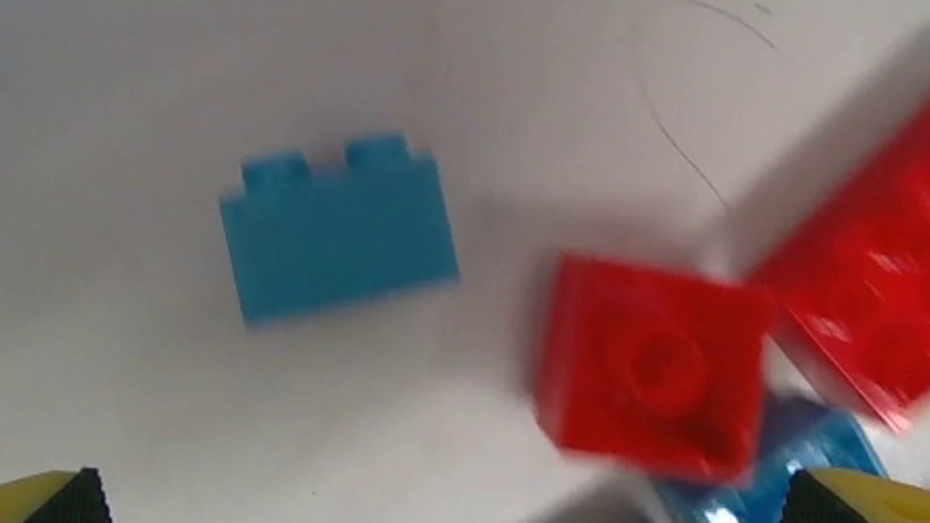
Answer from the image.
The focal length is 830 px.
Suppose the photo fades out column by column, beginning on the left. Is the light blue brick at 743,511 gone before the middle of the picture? no
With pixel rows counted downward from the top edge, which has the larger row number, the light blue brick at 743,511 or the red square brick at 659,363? the light blue brick
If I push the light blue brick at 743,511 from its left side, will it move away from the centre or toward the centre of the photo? away from the centre
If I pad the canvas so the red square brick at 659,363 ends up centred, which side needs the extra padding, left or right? right
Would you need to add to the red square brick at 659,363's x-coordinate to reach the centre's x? no
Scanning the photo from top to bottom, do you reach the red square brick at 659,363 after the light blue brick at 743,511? no
